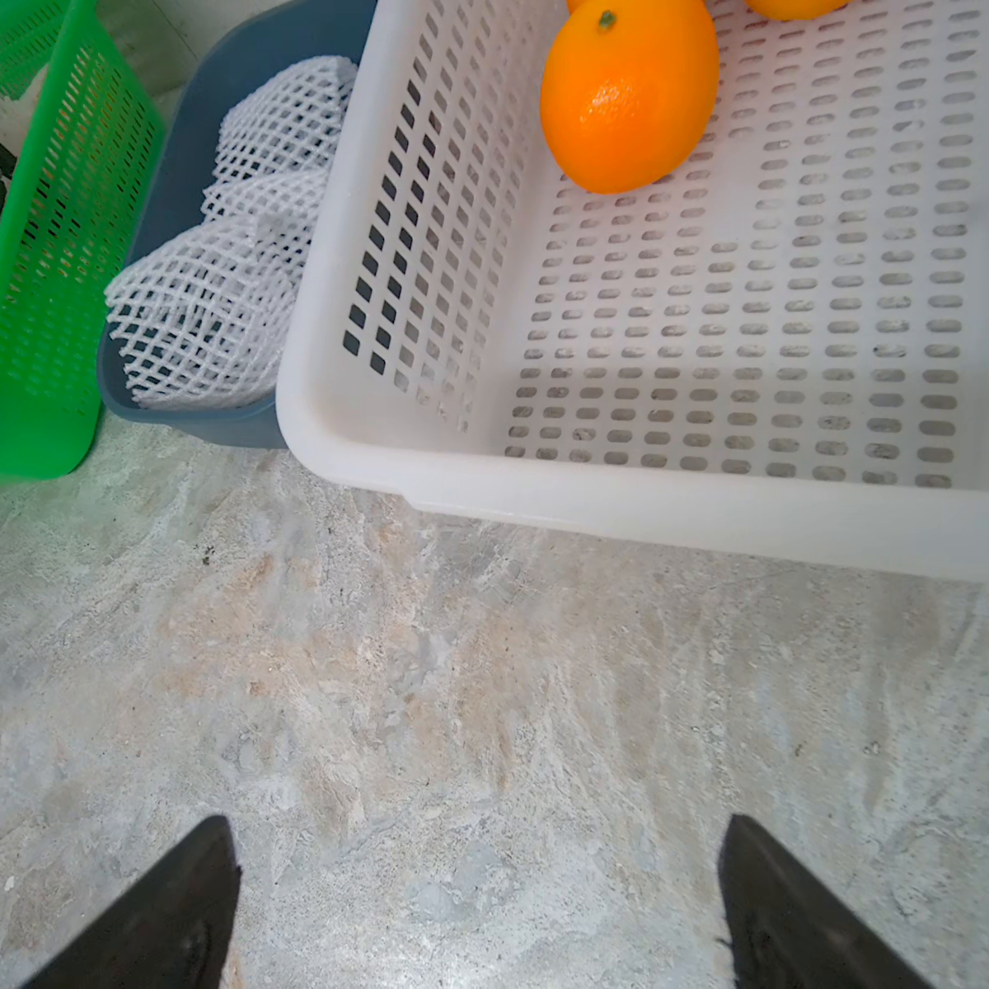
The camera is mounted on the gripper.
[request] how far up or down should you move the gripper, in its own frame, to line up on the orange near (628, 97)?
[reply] Up: 13cm
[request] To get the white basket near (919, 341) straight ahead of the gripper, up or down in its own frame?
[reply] Up
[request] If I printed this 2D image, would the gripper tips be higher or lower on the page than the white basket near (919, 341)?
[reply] Lower
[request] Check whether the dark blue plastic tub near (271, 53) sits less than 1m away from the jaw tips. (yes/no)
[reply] Yes
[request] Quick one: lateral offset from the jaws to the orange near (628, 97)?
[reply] Right: 6cm
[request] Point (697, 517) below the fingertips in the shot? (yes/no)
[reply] No
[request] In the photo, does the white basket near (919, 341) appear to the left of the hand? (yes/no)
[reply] No
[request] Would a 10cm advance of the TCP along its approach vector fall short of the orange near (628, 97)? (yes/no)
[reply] Yes
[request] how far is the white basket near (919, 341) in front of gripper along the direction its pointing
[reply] 16cm
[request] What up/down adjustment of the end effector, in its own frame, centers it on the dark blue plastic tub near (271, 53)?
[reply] Up: 18cm
